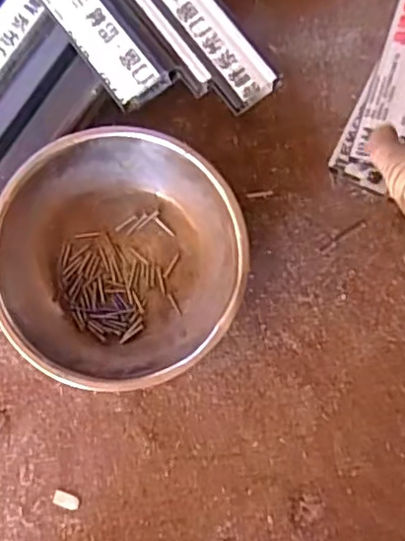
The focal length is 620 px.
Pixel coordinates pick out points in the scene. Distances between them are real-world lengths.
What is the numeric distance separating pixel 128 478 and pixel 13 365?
0.163 meters

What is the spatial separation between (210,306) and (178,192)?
11.9 centimetres

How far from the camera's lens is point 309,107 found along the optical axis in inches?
25.41

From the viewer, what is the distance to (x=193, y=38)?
1.854ft

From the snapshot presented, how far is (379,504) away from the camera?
61.1 cm

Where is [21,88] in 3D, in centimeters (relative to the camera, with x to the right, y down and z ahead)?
(-17.8, -17.8, 60.1)

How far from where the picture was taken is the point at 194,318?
61.1 cm

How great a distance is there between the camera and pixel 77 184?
2.084ft

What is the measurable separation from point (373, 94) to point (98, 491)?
0.473 m

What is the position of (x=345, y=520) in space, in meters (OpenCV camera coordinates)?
(0.140, 0.245, 0.610)

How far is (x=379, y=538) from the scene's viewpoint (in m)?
0.609

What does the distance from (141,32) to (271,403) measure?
0.379 m

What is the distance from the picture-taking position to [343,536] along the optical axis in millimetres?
609

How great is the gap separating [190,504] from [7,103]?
17.15 inches

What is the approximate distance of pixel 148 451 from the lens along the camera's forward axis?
61.6cm

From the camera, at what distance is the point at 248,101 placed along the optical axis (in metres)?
0.563

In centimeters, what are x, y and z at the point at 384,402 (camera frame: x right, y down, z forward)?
(18.1, 13.1, 61.9)

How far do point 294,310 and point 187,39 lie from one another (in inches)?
11.02
